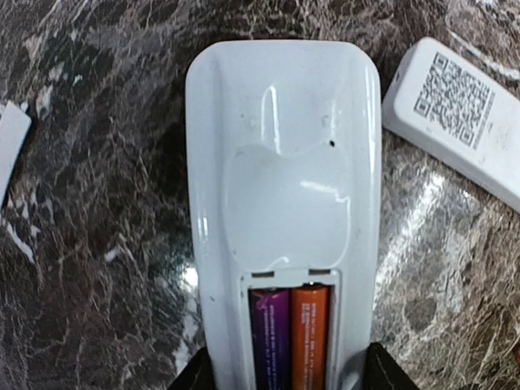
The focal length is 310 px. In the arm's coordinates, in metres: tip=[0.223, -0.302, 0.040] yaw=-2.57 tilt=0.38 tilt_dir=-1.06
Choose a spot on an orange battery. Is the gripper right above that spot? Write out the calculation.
Orange battery: at (308, 299)
Where the gripper would land: (291, 361)
Gap right in the picture ≈ 0.004 m
Gap up in the picture ≈ 0.028 m
Picture right, in the arm's axes = (cos(yaw), sin(yaw)) = (cos(-2.57), sin(-2.57)) = (-0.841, -0.541)
Picture up, in the arm's axes = (-sin(yaw), cos(yaw)) = (0.541, -0.841)
Move = gap right · picture right + gap up · picture up = 0.004 · (-0.841, -0.541) + 0.028 · (0.541, -0.841) = (0.012, -0.026) m
Goal = tip + move = (0.223, -0.302) + (0.012, -0.026) = (0.235, -0.328) m
Length of the move = √(0.012² + (-0.026)²) = 0.029 m
Lined up (within 0.02 m)? 0.029 ≥ 0.02, so no
